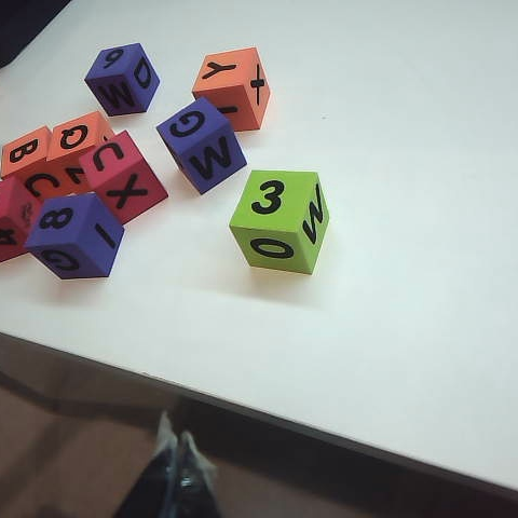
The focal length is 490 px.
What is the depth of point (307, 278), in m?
0.344
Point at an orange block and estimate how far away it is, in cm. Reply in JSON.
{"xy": [230, 80], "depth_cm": 42.4}
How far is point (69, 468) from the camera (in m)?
1.171
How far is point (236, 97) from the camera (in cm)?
42.9
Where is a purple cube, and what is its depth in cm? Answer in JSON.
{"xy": [77, 234], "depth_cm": 37.8}
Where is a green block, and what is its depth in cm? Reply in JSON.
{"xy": [277, 226], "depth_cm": 31.5}
